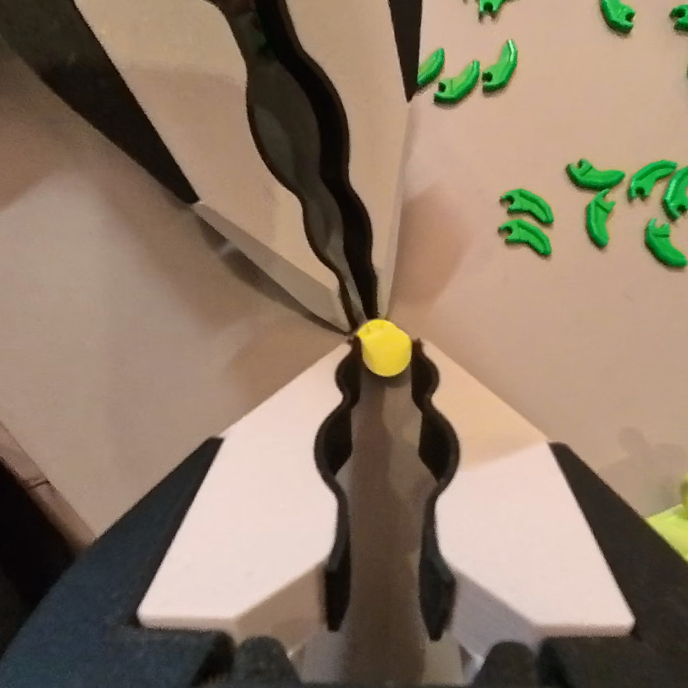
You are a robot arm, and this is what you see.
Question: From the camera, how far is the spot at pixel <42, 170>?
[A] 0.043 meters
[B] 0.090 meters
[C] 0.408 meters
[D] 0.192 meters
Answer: D

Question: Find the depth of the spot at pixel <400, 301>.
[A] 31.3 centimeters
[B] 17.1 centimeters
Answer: B

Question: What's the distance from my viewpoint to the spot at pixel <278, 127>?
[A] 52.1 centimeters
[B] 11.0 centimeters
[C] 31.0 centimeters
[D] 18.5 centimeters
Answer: D

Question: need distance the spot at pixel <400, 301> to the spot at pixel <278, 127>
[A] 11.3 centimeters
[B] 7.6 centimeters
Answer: B

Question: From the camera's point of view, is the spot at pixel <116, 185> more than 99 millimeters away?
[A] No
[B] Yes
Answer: B

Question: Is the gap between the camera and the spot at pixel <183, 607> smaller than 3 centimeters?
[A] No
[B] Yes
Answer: A

